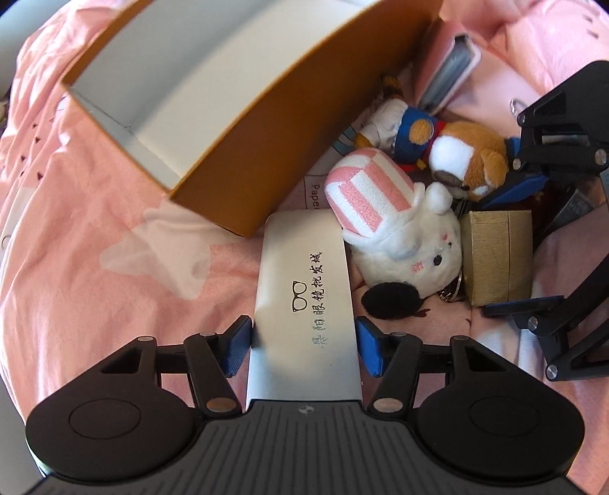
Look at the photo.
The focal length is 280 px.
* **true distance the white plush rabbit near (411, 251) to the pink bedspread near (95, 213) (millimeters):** 282
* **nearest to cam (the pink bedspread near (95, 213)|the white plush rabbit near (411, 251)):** white plush rabbit
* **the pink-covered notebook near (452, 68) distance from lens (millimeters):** 146
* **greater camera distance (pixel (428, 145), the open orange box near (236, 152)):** pixel (428, 145)
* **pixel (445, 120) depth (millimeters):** 183
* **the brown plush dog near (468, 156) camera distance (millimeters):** 146
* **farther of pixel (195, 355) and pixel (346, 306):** pixel (346, 306)
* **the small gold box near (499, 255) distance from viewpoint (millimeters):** 148
